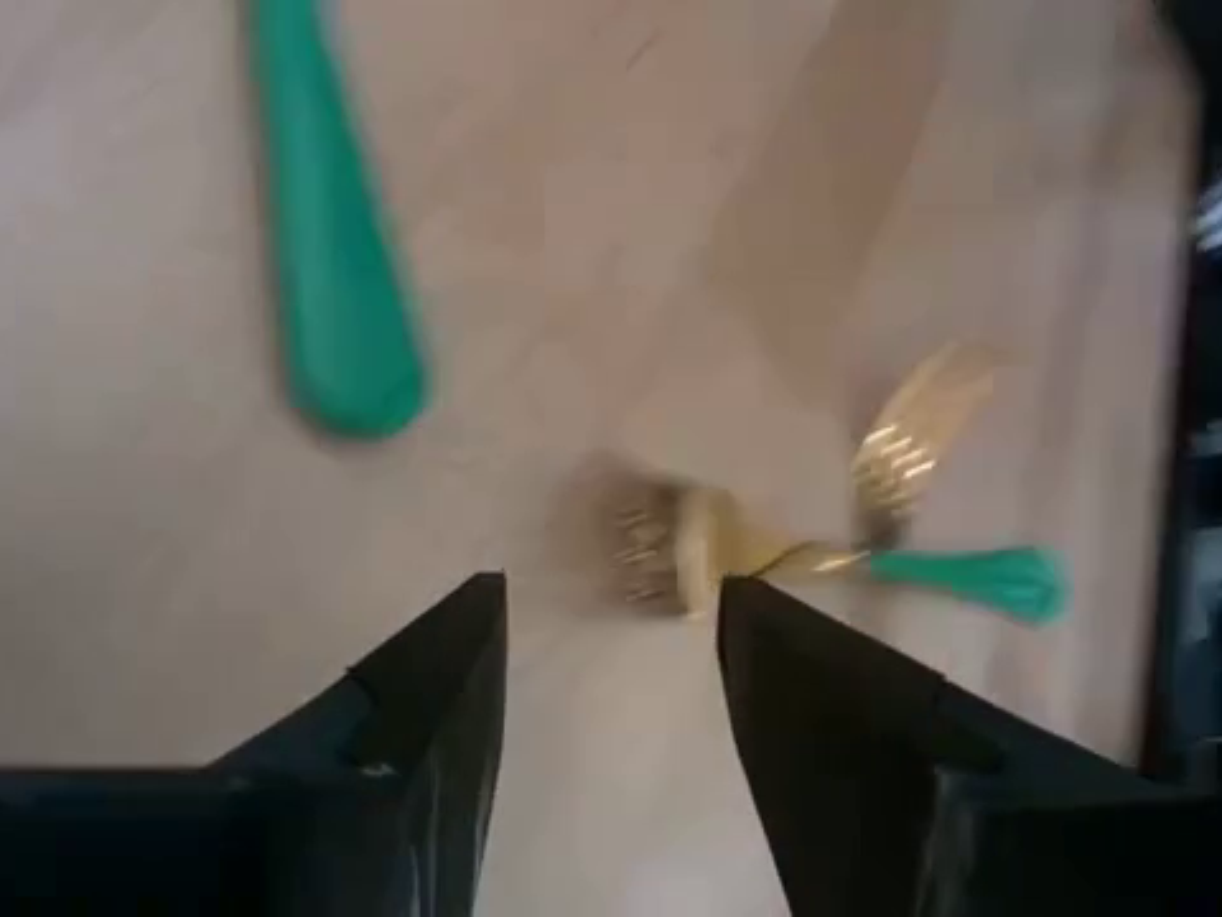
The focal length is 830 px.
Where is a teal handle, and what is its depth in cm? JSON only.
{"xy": [355, 357], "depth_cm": 12.2}
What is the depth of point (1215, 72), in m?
0.46
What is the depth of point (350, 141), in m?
0.13
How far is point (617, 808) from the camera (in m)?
0.14
